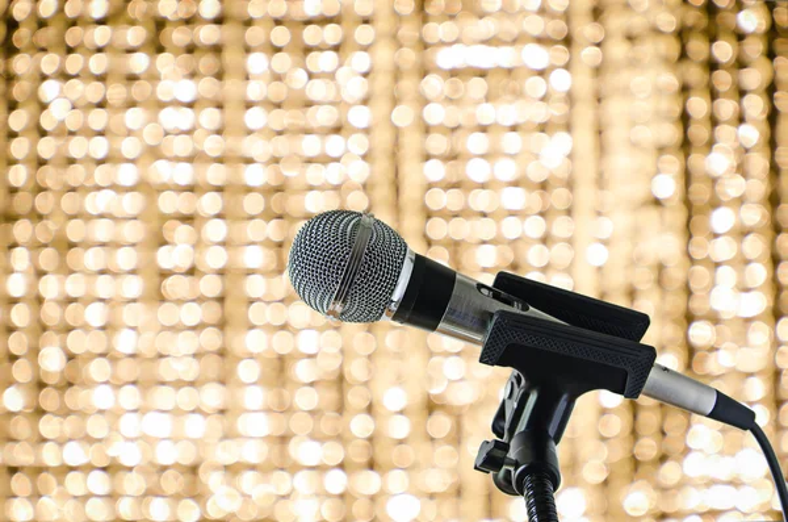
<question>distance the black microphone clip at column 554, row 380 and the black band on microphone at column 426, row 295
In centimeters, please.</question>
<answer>About 7 centimeters apart.</answer>
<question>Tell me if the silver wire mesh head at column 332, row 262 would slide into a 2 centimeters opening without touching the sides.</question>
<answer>nope</answer>
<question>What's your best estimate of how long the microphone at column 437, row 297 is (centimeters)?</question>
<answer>Best guess, 22 centimeters.</answer>
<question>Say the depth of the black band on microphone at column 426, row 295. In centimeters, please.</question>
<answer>Maybe 39 centimeters.</answer>
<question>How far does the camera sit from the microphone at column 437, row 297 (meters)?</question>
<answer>Close to 0.39 meters.</answer>
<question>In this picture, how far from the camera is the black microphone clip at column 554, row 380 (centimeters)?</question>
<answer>39 centimeters.</answer>
